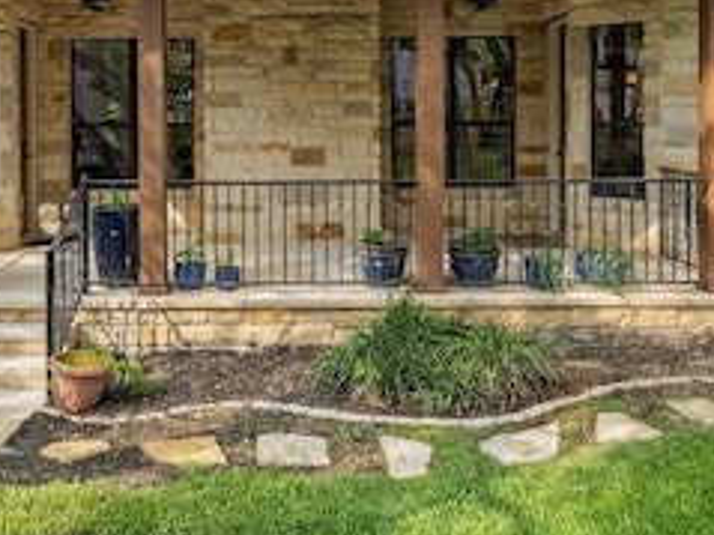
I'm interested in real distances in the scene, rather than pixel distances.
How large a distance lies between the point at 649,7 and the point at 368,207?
328 centimetres

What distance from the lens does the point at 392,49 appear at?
957 cm

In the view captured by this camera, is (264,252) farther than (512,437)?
Yes

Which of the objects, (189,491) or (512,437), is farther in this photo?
(512,437)

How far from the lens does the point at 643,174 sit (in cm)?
851

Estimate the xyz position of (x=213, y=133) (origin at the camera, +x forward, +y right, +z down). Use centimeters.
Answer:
(877, -149, -141)

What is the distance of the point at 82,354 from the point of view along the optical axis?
582cm

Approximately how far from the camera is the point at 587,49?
29.3 feet

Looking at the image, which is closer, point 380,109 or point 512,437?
point 512,437

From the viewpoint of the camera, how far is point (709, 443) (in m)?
4.95

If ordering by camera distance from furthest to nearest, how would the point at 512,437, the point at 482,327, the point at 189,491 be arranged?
the point at 482,327 → the point at 512,437 → the point at 189,491

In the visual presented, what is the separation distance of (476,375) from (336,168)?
3649 millimetres

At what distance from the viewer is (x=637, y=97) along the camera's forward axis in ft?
27.9

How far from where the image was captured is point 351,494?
4318mm

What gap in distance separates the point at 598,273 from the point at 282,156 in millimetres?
3314

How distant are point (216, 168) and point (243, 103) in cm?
73

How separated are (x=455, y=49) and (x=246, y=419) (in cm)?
582

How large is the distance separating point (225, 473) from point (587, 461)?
6.10ft

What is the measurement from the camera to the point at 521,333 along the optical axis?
272 inches

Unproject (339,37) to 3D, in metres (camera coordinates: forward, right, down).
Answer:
(8.74, -0.19, -2.40)

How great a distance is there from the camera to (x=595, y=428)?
17.9ft

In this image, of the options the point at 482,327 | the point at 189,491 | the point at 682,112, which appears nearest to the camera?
the point at 189,491

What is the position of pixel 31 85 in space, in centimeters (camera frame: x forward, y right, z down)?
(904, -356, -199)
